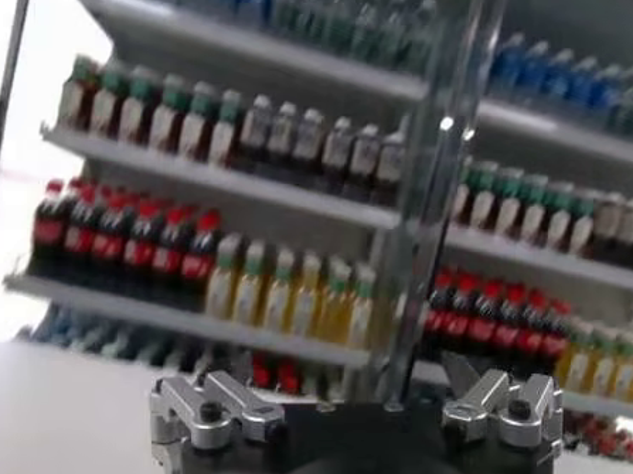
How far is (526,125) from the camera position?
1.256 metres

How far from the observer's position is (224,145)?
116.8 centimetres

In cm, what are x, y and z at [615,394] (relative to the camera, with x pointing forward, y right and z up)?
(126.7, 82.9, -43.6)

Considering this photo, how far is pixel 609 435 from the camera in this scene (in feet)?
4.406

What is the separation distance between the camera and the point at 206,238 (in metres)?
1.162

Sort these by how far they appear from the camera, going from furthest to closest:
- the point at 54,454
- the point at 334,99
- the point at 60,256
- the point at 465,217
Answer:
1. the point at 334,99
2. the point at 465,217
3. the point at 60,256
4. the point at 54,454

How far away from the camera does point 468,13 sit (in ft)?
3.607

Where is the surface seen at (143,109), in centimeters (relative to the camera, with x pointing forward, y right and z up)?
(115.4, -42.4, 31.1)

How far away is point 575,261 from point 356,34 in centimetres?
84.3

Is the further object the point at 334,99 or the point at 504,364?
the point at 334,99

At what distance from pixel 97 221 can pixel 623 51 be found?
1.678 m

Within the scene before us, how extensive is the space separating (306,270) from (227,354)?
14.99 inches

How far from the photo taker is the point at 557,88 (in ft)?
4.209

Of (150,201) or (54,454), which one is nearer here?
(54,454)

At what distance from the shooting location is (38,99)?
1595 millimetres

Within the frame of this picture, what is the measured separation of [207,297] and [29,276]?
42.4cm

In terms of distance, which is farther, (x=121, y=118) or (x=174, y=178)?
(x=174, y=178)

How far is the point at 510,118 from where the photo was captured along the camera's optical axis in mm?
1245

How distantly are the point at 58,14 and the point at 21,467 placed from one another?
164.2 centimetres

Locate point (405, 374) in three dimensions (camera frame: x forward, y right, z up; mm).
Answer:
(1086, 209, -322)

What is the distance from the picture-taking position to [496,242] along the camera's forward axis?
4.019 ft

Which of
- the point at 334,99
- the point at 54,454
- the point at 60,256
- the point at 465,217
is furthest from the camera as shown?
the point at 334,99

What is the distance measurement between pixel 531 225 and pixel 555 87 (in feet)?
1.282
